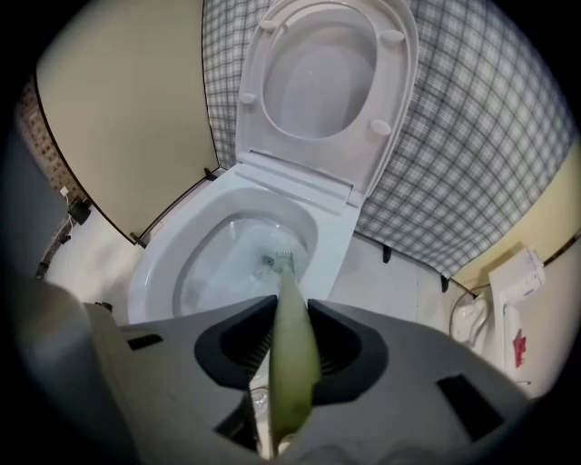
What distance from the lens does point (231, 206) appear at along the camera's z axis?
344 millimetres

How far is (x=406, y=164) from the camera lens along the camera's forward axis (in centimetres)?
40.0

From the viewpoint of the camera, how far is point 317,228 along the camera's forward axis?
27.3 cm

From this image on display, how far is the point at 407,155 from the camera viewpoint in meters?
0.38

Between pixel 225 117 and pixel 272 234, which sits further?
pixel 225 117

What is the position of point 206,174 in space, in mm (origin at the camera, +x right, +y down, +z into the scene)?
(-694, -451, 966)

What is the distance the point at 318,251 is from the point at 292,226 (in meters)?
0.15

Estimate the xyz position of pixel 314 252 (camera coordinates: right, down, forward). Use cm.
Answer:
(4.1, 3.9, 24.1)

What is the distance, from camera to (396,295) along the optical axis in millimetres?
597

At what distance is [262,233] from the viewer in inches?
16.99

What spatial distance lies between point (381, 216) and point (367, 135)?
514mm

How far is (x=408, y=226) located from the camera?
1.863ft

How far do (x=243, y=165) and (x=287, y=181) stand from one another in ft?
0.45

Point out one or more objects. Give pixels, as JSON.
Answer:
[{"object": "bristles", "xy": [280, 263]}, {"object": "handle", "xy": [292, 364]}, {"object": "bowl", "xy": [164, 264]}]

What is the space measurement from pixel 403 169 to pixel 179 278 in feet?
2.57

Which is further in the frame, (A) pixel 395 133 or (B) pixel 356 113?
(B) pixel 356 113

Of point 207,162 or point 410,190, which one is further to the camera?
point 207,162

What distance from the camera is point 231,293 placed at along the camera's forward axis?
36.3 cm
